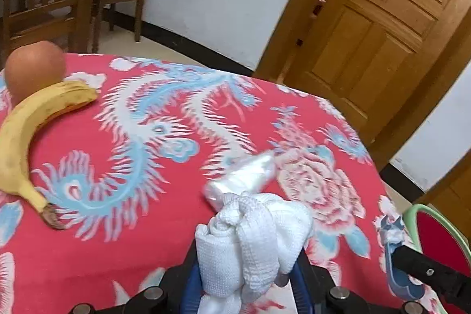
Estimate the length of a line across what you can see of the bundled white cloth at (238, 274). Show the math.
True span ≈ 3.5 cm
Opposite edges: (195, 238), (263, 294)
Span in pixels = √((263 - 195)² + (294 - 238)²) = 88 px
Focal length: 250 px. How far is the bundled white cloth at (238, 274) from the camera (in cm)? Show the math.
Depth = focal length · true span / span in pixels = 250 · 3.5 / 88 = 9.9 cm
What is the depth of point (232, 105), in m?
0.312
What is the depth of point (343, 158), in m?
0.334
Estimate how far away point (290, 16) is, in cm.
112.3
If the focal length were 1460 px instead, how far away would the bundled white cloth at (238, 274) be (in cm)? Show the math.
Depth = focal length · true span / span in pixels = 1460 · 3.5 / 88 = 58.1 cm
